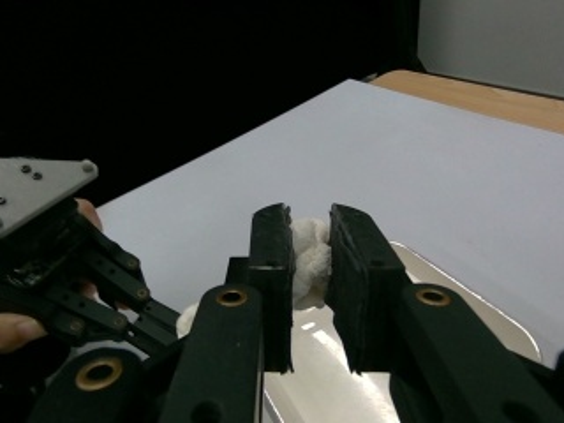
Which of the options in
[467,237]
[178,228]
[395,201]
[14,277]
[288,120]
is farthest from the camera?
[288,120]

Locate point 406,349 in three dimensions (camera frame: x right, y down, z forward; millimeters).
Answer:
(23, 25, 71)

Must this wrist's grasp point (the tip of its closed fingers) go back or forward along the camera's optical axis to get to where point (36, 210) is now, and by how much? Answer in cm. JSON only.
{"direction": "forward", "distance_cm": 6.7}

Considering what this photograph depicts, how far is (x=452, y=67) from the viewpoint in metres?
1.48

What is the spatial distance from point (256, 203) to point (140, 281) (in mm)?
217

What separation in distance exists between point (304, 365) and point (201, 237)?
0.20 m

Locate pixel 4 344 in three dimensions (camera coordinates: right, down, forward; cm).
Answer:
(-15.9, 7.6, 21.5)

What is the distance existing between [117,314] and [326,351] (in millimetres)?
143

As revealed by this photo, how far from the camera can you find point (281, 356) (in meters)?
0.08

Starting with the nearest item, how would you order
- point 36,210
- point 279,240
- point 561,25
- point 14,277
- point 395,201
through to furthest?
point 279,240
point 36,210
point 14,277
point 395,201
point 561,25

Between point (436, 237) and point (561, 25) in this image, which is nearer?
point (436, 237)

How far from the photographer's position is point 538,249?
0.955 feet

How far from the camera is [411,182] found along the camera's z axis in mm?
396

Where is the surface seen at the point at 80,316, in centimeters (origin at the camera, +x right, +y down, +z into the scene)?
(-11.1, 5.8, 20.8)

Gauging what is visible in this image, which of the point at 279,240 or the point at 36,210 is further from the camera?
the point at 36,210

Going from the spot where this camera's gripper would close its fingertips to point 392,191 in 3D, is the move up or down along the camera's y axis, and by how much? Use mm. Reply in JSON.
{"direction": "up", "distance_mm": 27}

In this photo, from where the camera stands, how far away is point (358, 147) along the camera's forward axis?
47.8cm

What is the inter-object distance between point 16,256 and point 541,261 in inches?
13.36

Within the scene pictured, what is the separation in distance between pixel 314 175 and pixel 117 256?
266mm

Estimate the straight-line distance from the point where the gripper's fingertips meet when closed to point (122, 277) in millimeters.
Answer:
170

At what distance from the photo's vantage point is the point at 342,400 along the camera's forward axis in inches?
9.56

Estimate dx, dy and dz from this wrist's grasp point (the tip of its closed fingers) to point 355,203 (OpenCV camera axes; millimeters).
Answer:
(68, -15, 283)

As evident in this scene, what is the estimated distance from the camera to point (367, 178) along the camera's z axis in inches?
16.64

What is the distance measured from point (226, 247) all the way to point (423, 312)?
344 mm

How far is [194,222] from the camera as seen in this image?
1.480 ft

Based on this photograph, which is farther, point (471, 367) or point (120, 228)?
point (120, 228)

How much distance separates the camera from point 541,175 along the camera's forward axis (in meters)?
0.35
